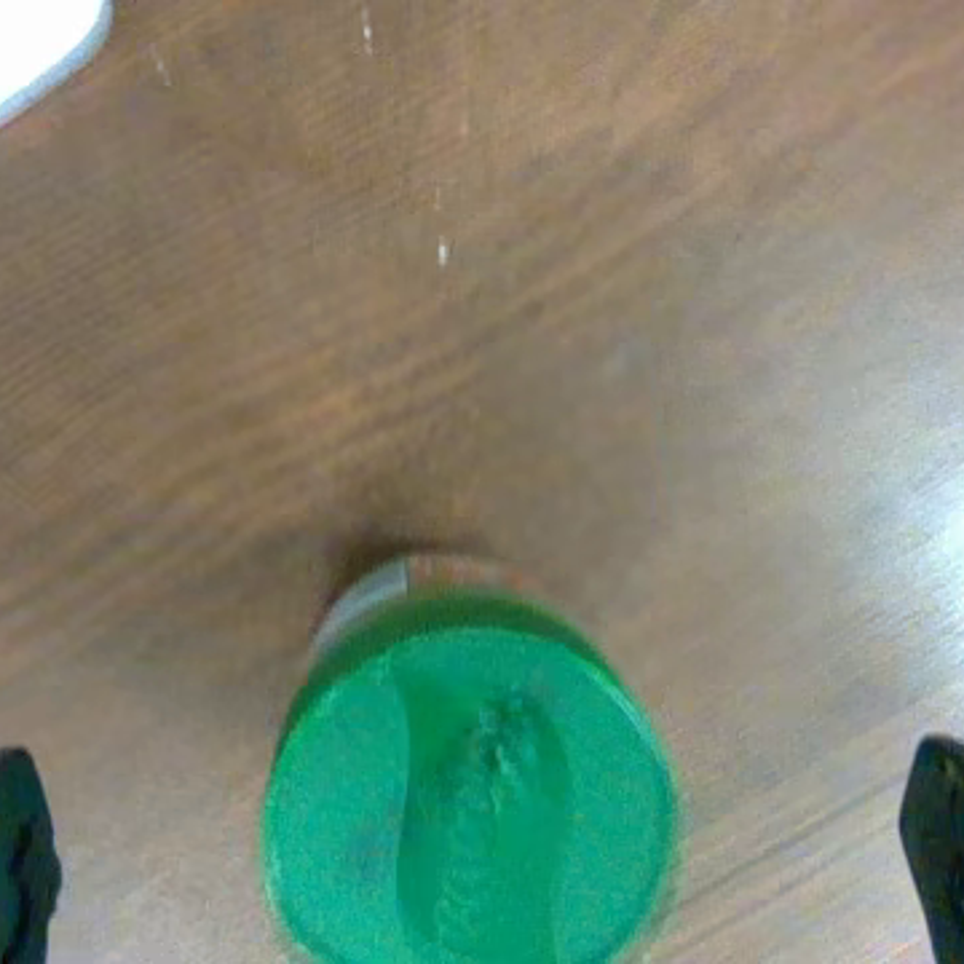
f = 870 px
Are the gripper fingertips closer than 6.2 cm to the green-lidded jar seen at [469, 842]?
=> yes
